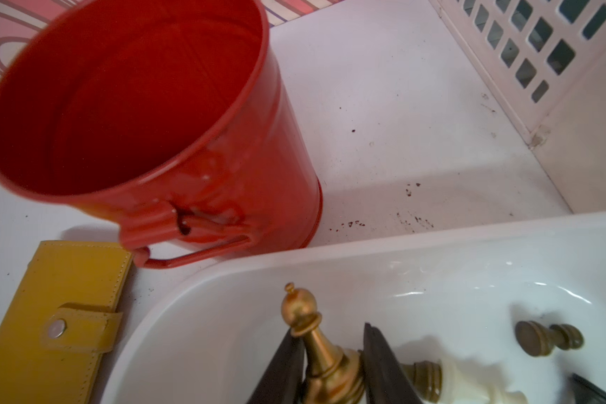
1. How far would the fingers have to move in a straight line to touch the black pawn @ column 593, row 400? Reply in plain English.
Straight-line range from the fingertips to the black pawn @ column 593, row 400: 13.0 centimeters.
2. Which horizontal and vertical shift centers the end effector on the red bucket @ column 204, row 173? Reply in plain English.
In the wrist camera view, aligning the jaws with the red bucket @ column 204, row 173 takes a move of 3.8 centimeters left and 6.5 centimeters up.
3. From the wrist camera view, how far is the brass-gold pawn @ column 333, row 387 from the fingertips? Reply in plain English.
Right now, the brass-gold pawn @ column 333, row 387 is 1.8 centimeters from the gripper tips.
